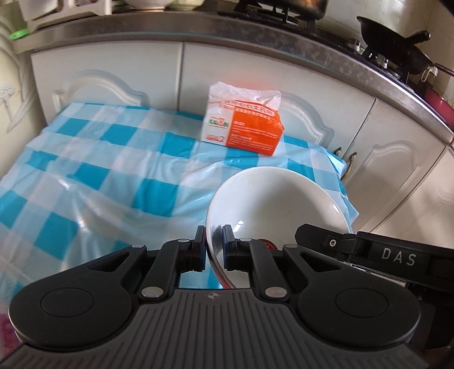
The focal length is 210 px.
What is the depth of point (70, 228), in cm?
20.4
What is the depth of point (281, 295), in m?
0.057
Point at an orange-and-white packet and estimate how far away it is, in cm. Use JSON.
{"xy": [241, 118], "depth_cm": 30.8}
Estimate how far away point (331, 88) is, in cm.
33.1
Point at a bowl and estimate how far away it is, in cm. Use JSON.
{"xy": [265, 203], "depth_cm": 16.8}
